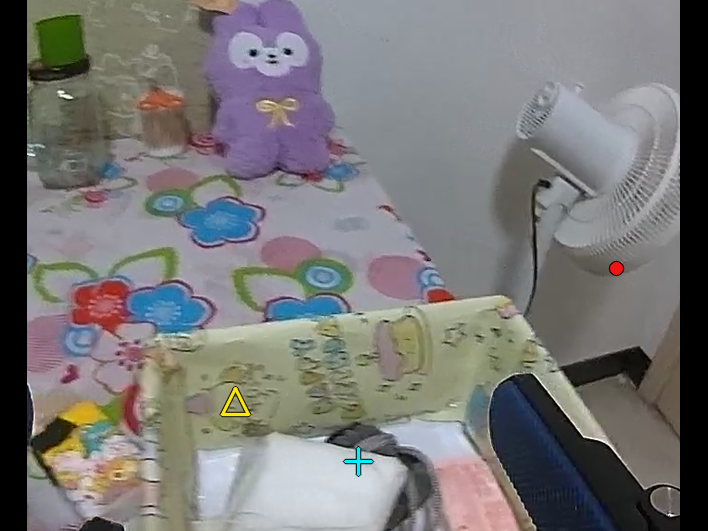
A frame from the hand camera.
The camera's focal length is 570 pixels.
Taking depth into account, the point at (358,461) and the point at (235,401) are 0.074 m apart.
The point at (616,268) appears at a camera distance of 0.723 m.
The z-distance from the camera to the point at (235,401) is 0.288 m.
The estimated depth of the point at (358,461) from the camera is 0.256 m.
